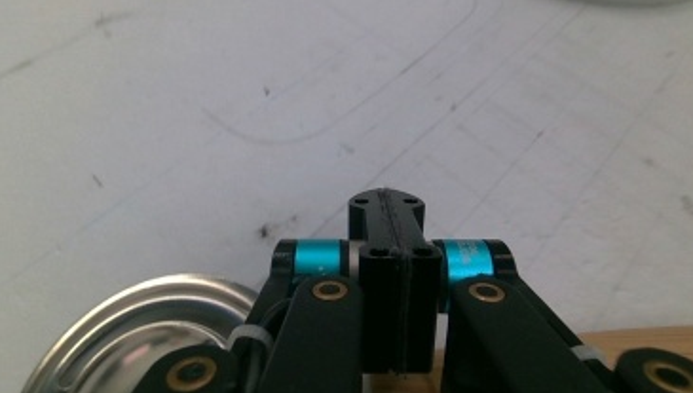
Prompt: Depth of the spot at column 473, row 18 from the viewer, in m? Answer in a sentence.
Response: The spot at column 473, row 18 sits 0.188 metres from the camera.

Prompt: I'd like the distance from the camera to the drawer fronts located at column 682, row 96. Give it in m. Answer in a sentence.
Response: I don't see the drawer fronts anywhere in the frame.

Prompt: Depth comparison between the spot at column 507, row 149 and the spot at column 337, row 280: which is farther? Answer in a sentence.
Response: Comparing the spot at column 507, row 149 with the spot at column 337, row 280, the object at greater depth is the spot at column 507, row 149.

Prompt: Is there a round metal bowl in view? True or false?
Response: True.

